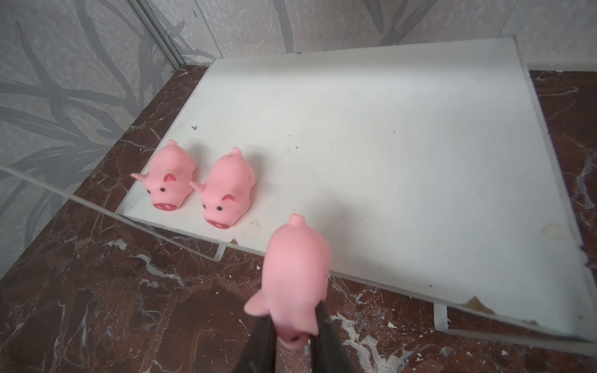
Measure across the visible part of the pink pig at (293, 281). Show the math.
Actual size: about 2.7 cm
Edges: (262, 270), (326, 294)
Size in pixels = sqrt((326 - 262)^2 + (294 - 270)^2) = 68 px
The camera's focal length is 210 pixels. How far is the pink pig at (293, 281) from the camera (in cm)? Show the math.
Depth = focal length * actual size / size in pixels = 210 * 2.7 / 68 = 8.3 cm
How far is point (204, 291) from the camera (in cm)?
29.7
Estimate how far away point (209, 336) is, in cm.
26.8
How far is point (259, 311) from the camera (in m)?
0.082
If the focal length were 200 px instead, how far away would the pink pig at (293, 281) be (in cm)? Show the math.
Depth = focal length * actual size / size in pixels = 200 * 2.7 / 68 = 7.9 cm
